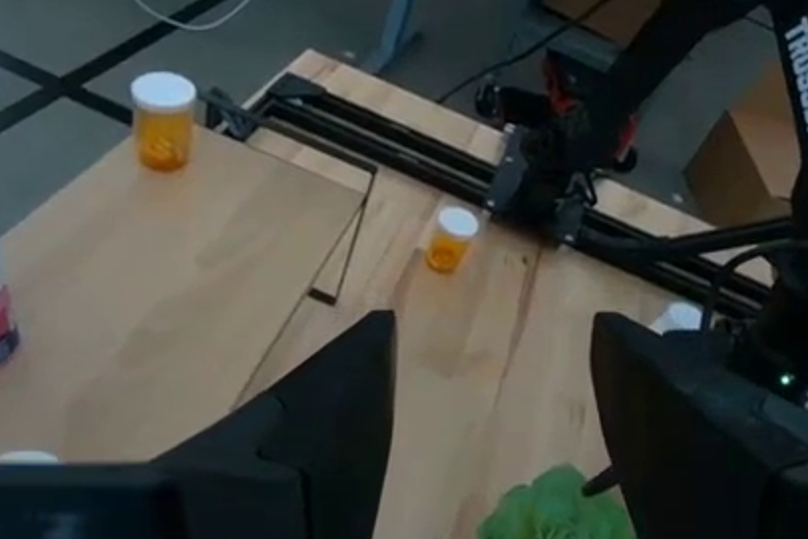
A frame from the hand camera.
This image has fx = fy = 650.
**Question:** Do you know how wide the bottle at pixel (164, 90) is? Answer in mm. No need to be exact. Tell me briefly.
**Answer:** Roughly 41 millimetres.

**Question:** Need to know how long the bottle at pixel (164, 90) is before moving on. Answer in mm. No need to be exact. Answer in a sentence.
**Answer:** I make the bottle at pixel (164, 90) about 76 millimetres.

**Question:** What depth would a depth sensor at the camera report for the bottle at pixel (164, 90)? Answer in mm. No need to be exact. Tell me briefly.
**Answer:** Roughly 481 millimetres.

